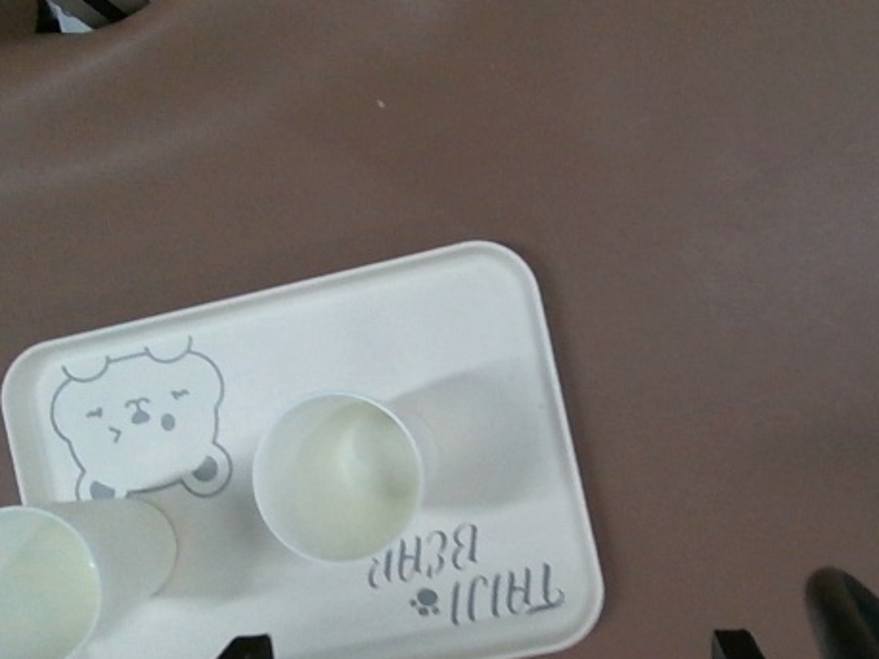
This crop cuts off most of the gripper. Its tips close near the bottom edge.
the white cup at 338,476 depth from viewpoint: 16.0in
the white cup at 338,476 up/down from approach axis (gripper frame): down 1.0in
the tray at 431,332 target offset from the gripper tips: left 1.8in, up 2.1in and forward 9.8in
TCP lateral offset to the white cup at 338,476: left 3.9in
